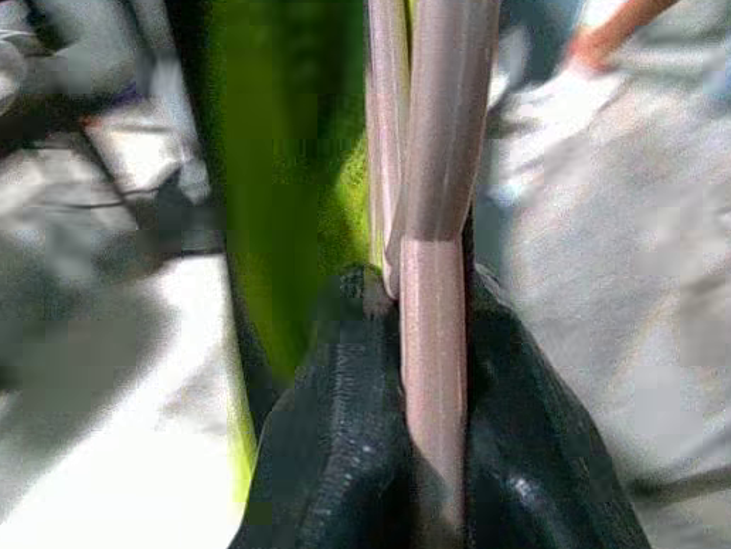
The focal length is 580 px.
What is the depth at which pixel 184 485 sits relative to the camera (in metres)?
0.873

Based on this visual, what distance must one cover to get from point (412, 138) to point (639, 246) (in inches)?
43.29

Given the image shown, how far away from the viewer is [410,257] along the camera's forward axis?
0.214 feet

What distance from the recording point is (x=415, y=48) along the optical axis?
0.203ft

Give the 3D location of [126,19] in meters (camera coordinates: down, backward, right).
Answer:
(-0.408, -0.892, -0.382)

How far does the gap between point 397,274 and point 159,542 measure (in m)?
0.905

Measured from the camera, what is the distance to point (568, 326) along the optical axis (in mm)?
964

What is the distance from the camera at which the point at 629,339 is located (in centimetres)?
94.1

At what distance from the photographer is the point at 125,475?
889mm

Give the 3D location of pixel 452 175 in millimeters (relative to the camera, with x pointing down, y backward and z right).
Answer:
(-11, -62, 10)

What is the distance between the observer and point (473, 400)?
63 millimetres

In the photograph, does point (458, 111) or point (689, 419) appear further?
point (689, 419)

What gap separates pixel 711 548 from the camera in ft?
2.700

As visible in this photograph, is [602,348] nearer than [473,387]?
No

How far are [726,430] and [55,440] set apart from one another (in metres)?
1.006

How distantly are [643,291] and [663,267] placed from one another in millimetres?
68

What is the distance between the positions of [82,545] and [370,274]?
94.8 centimetres

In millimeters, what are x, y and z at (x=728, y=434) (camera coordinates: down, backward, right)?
(221, -803, 503)

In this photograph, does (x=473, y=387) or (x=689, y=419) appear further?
(x=689, y=419)

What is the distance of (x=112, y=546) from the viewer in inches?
32.94

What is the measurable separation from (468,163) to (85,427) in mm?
1024
